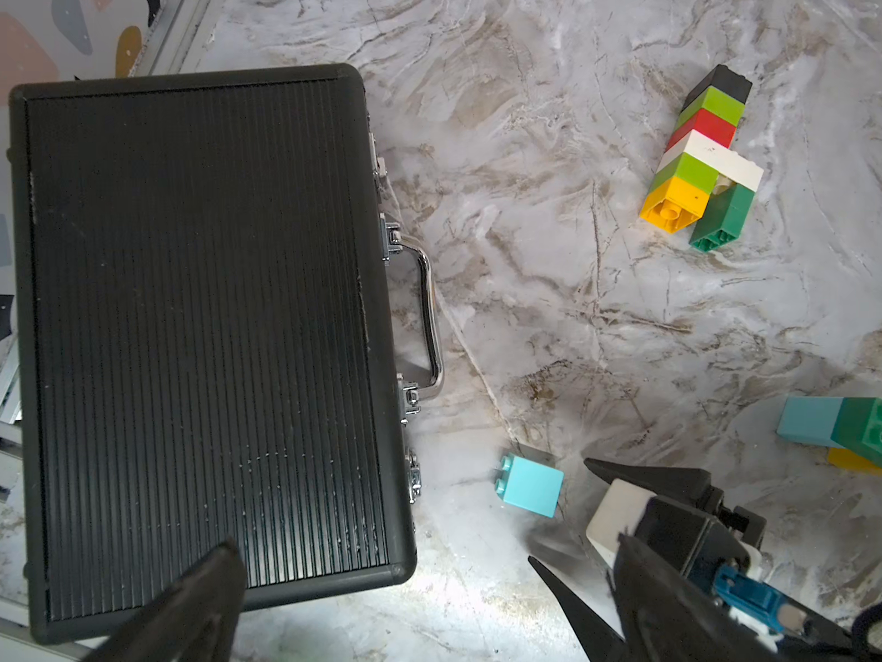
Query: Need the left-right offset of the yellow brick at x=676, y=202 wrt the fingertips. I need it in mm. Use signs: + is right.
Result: +188
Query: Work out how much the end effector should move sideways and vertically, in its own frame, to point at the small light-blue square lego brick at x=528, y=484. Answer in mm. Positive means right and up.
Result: +72, -116
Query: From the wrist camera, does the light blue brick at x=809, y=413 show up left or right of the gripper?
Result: right
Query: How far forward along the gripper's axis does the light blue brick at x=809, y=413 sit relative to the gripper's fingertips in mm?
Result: 172
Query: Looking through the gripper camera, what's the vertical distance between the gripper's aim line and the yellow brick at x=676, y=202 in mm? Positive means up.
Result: +52
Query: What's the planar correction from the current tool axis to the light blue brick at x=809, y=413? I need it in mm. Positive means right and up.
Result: +294, -84
